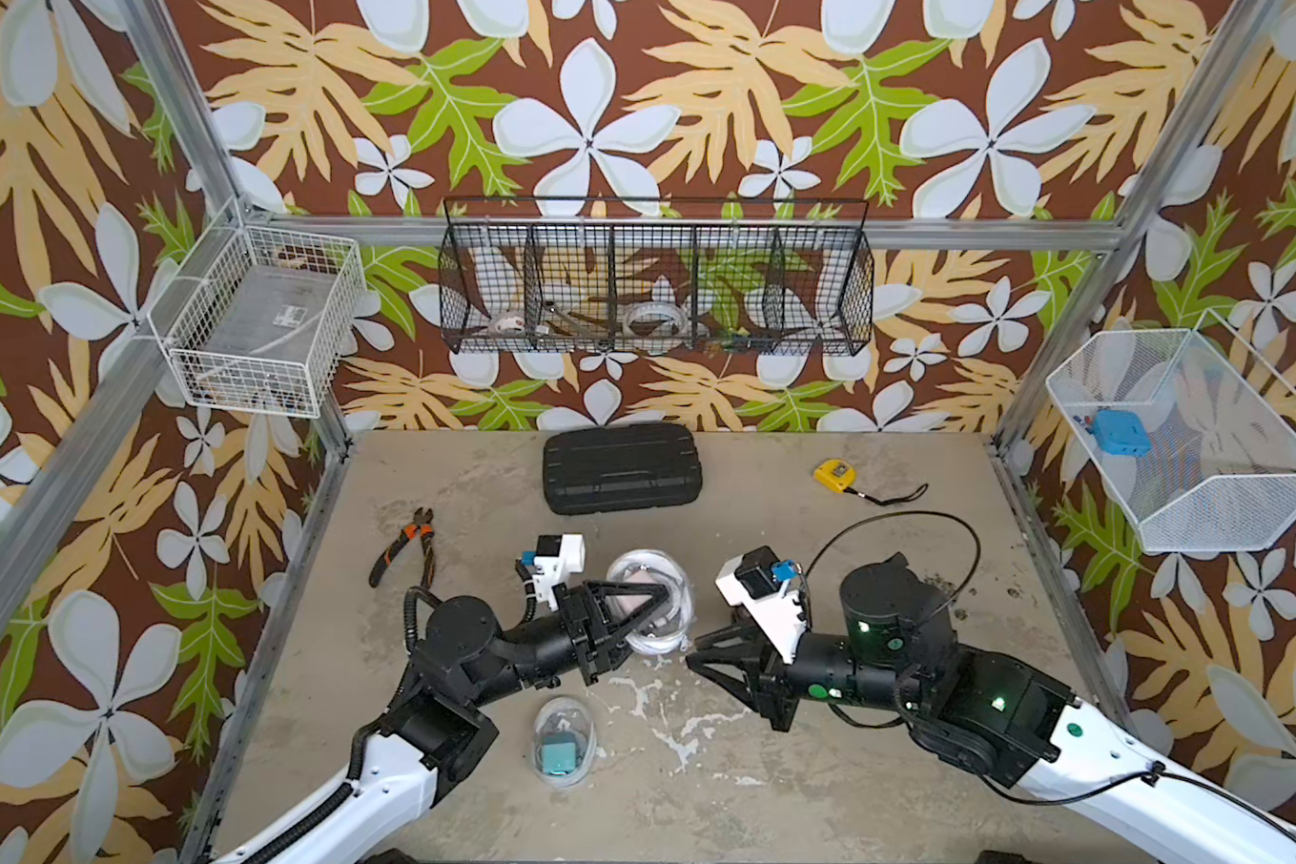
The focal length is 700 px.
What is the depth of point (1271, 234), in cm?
74.7
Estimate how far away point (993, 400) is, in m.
1.219
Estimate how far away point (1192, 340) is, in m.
0.843
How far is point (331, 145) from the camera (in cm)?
88.0
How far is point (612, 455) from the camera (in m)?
1.132
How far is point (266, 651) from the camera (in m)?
1.028
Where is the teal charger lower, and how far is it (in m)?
(559, 759), 0.852 m
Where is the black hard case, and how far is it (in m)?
(588, 468), 1.117 m
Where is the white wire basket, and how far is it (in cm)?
(257, 319), 86.7 cm
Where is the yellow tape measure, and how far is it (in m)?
(836, 475), 1.160 m
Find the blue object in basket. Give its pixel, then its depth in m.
(1124, 433), 0.872 m
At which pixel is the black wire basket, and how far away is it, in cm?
(556, 275), 100.0 cm
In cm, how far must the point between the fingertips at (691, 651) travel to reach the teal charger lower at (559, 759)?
30.2
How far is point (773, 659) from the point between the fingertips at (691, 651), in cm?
10.7
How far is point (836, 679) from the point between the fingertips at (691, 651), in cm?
14.3
